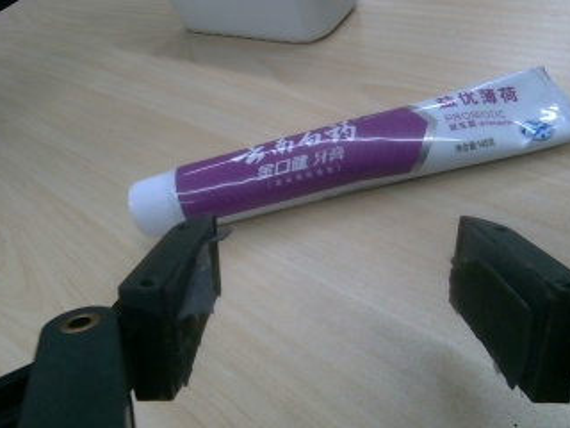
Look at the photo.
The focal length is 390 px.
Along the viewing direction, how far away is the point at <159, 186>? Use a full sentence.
Measured from the camera, the point at <159, 186> is 17.1 cm away.

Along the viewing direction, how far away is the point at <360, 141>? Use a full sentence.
Measured from the camera, the point at <360, 141> is 16.0 cm away.

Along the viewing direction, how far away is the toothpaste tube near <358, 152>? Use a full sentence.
Measured from the camera, the toothpaste tube near <358, 152> is 16.0 cm away.

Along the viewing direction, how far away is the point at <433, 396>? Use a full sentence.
Measured from the camera, the point at <433, 396> is 12.2 cm away.

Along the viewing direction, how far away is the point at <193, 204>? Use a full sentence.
Measured from the camera, the point at <193, 204> is 16.7 cm away.

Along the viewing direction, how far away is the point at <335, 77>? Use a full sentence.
Measured from the camera, the point at <335, 77> is 23.5 cm away.

